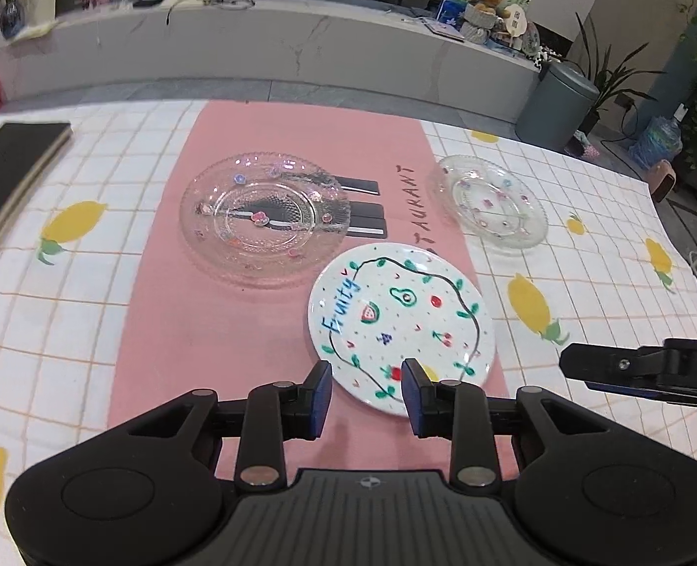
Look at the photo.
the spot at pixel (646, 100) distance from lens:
155.9 centimeters
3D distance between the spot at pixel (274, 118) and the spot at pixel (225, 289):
25.5 centimeters
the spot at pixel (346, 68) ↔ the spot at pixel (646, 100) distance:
195.6 centimeters
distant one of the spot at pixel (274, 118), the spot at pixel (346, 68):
the spot at pixel (346, 68)
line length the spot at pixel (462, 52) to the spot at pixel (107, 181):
140.2 centimeters
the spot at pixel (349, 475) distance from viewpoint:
6.1 centimeters
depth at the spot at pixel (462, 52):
121.4 centimeters
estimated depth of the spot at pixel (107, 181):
31.1 centimeters
